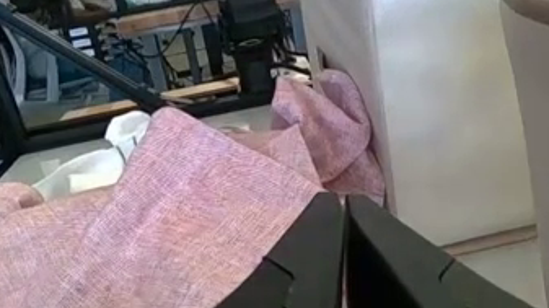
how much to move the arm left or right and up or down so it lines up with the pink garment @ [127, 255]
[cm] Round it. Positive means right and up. -10, -10
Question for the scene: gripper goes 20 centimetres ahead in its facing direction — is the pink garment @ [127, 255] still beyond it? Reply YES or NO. NO
